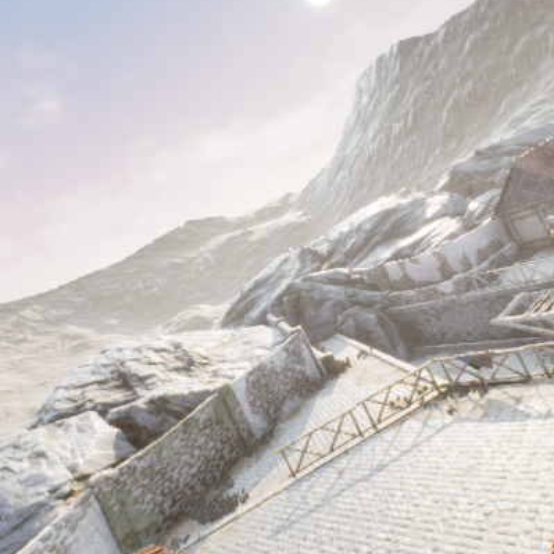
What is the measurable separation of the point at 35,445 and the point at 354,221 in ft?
120

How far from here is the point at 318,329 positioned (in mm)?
34704

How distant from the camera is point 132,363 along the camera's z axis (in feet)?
96.5

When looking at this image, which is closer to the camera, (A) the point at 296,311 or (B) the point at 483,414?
(B) the point at 483,414

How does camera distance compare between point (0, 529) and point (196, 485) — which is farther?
point (196, 485)

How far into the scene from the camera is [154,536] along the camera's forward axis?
18062mm

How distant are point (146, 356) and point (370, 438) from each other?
17.8 meters

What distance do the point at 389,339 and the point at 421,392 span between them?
1396cm

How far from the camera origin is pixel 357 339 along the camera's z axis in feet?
107

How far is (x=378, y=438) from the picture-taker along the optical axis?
17.2 meters

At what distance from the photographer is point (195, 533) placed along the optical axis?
17.2 metres

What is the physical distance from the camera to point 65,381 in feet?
96.4

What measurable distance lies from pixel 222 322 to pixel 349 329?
18536mm

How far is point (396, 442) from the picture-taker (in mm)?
16382

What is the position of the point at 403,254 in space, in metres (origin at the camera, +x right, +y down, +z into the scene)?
(10.49, -2.03, 37.30)

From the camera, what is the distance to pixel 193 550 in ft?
53.3

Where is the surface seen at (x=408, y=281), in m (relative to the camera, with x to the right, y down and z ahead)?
(9.42, 0.13, 32.35)

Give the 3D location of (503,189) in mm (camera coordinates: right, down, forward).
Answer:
(14485, -5721, 28353)

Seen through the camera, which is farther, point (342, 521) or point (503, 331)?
point (503, 331)

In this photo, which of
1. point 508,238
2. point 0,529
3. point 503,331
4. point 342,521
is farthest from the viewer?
point 508,238

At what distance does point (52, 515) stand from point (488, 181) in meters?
44.8

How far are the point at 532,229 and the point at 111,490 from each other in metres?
27.8

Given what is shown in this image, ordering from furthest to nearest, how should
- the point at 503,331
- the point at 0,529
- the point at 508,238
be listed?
the point at 508,238 → the point at 503,331 → the point at 0,529
